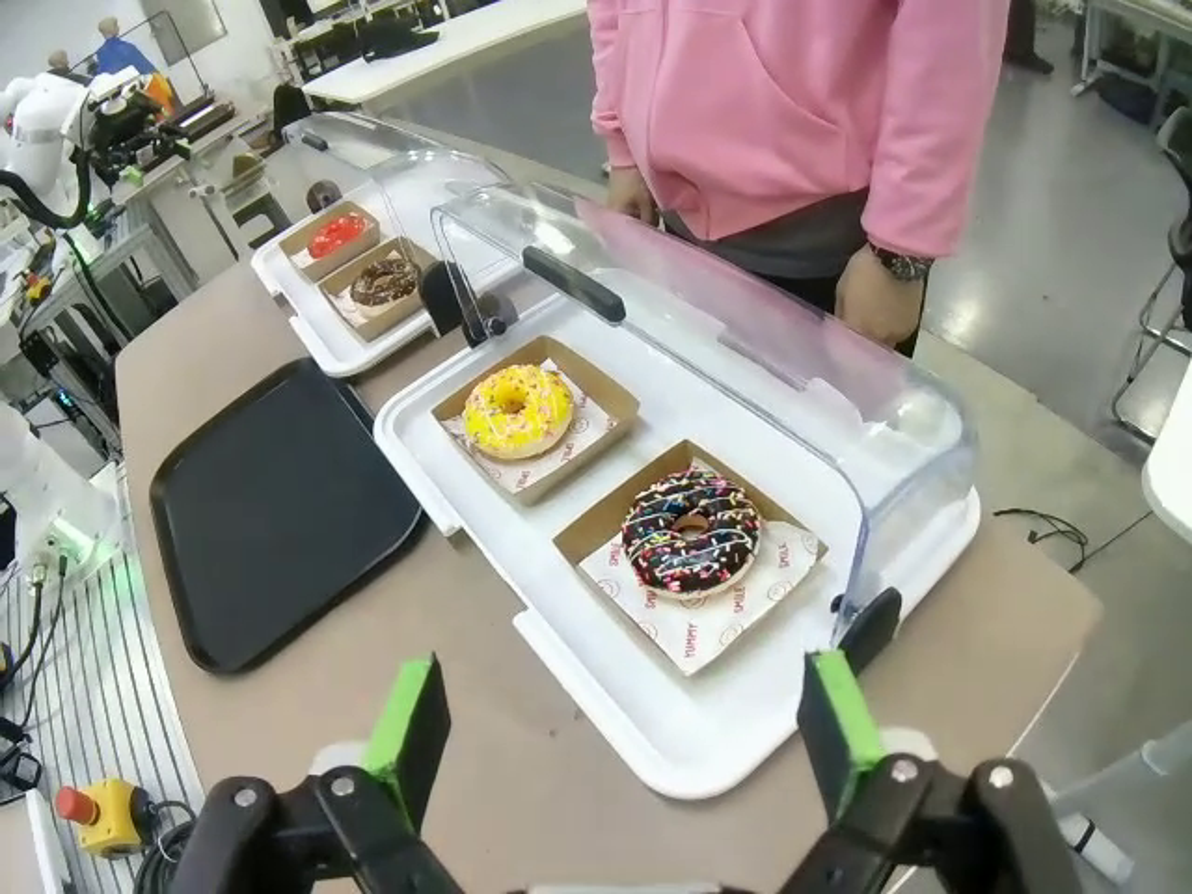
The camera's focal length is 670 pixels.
**Quick check: is the yellow donut at pixel x=518, y=410 less than 6.3 inches wide? Yes or no?**
yes

**Is the yellow donut at pixel x=518, y=410 down or up from the white display tray at pixel x=693, y=734 as it appears in the image?**
up

**To reach the white display tray at pixel x=693, y=734, which is stationary, would the yellow donut at pixel x=518, y=410 move closer to the camera or farther from the camera?**
closer

